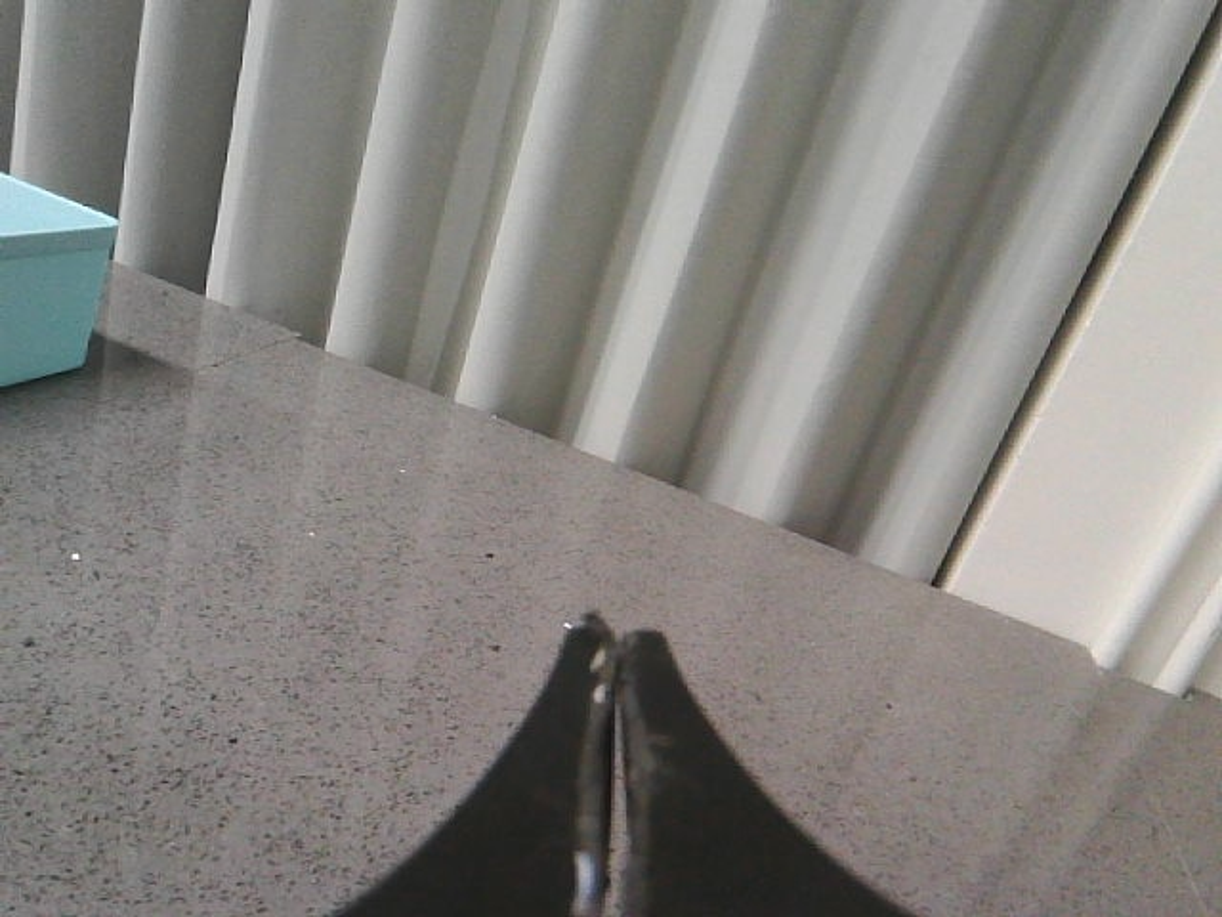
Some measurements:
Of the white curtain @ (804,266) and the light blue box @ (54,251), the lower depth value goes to the light blue box.
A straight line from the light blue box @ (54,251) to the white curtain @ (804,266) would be 50.3 cm long.
